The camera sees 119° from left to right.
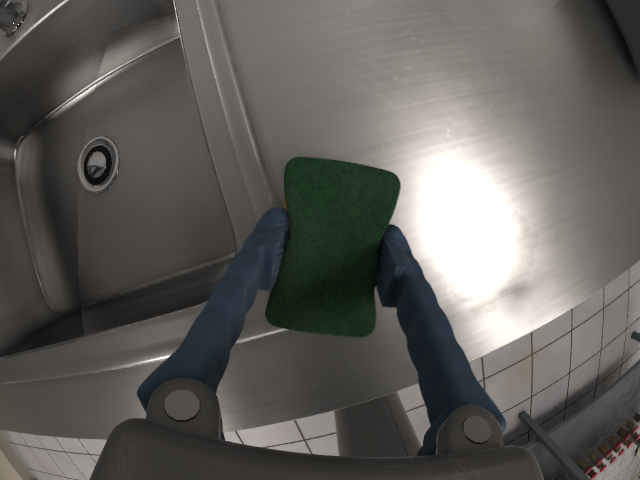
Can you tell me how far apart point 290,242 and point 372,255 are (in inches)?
1.73

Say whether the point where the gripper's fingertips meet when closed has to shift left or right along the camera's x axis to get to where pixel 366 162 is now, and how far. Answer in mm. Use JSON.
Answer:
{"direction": "right", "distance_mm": 28}

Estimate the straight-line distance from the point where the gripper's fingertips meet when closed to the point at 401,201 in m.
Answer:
0.080

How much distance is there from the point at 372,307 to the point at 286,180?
8.3 cm

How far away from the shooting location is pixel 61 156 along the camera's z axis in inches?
14.68

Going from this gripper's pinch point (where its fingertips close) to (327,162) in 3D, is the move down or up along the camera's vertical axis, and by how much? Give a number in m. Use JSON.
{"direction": "up", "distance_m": 0.042}

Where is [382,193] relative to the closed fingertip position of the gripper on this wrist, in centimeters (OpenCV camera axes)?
(2.7, -2.6, -1.7)

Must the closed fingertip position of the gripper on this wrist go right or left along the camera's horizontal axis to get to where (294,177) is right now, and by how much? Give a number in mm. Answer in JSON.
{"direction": "left", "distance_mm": 20}

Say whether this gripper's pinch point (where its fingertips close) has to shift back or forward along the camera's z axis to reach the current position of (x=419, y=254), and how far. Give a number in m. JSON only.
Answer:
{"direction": "forward", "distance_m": 0.055}

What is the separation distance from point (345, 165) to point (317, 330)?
92 mm

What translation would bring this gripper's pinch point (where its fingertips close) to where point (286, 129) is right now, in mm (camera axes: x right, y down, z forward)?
(-31, -83, 42)

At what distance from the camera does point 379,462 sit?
49 mm

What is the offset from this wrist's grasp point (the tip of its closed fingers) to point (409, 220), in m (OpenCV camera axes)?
(0.062, -0.016, 0.052)

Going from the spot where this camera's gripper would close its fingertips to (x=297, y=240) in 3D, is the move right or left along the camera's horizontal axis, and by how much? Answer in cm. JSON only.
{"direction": "left", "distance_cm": 1.8}

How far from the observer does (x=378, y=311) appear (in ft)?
0.774

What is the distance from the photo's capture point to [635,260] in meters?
0.241

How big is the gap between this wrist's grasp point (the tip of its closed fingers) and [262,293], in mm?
83

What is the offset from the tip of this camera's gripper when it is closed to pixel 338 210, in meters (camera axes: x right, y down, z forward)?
(0.003, -0.017, -0.015)

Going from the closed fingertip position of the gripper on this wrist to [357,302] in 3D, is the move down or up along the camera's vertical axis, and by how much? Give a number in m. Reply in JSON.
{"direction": "down", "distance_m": 0.033}

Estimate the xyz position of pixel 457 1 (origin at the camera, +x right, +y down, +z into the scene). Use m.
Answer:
(0.127, -0.221, 0.206)
